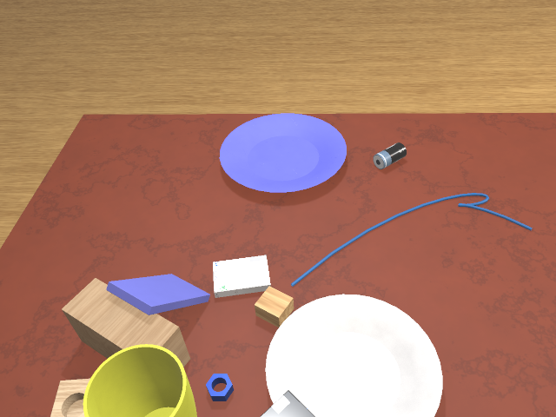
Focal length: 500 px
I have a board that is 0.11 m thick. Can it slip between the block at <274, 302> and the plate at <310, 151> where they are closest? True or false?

True.

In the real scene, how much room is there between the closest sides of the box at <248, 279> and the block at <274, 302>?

0.01 m.

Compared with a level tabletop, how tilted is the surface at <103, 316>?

0 deg.

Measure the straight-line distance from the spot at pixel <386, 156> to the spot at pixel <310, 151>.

0.13 m.

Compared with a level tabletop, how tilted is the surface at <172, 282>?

43 deg.

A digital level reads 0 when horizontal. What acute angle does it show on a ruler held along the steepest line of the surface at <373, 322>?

27 deg.

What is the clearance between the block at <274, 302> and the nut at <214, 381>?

0.09 m.

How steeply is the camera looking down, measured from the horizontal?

45 deg.

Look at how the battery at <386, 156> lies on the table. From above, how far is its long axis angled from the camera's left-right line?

35 deg.

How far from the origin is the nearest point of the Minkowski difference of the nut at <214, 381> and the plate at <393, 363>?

0.04 m.

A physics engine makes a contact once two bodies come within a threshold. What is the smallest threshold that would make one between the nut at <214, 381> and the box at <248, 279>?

0.11 m.

